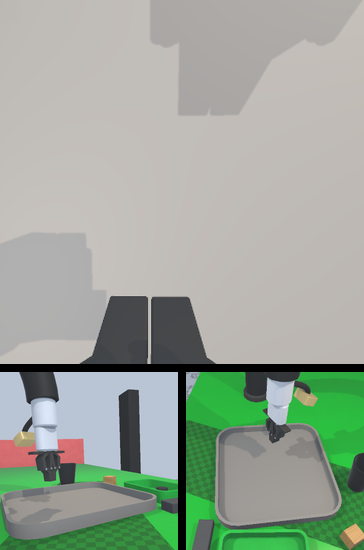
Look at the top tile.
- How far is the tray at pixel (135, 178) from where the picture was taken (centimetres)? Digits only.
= 16
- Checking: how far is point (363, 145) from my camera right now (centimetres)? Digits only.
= 16
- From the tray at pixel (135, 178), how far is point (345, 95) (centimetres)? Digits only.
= 7
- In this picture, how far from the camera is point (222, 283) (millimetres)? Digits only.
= 182
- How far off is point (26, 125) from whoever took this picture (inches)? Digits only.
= 6
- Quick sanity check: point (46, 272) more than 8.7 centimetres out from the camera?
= yes
